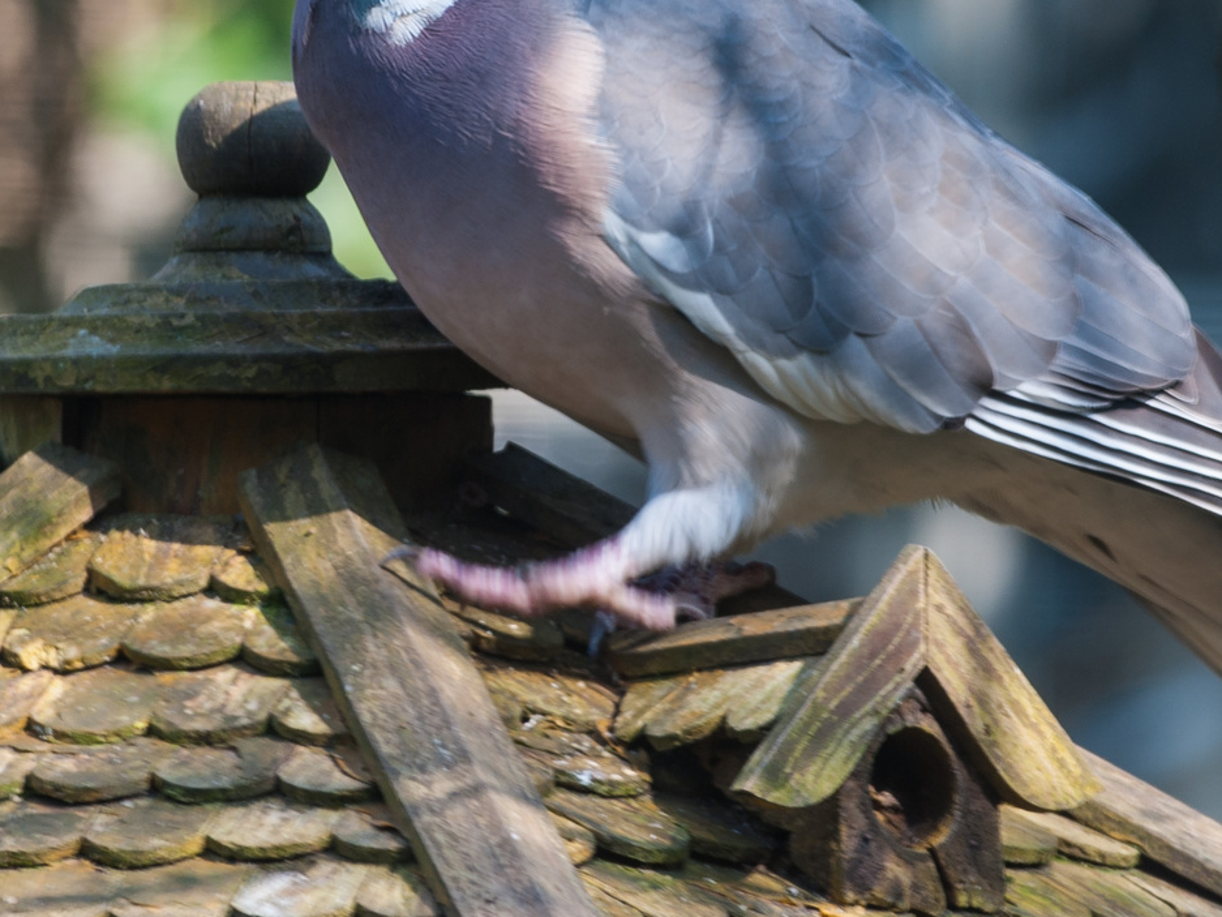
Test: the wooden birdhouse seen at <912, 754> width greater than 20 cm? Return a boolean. false
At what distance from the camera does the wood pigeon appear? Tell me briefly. Somewhere near 76.6 cm.
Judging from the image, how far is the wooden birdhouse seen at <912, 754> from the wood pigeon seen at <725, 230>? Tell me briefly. Around 15.7 cm.
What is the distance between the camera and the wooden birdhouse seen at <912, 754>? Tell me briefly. Close to 69.3 cm.
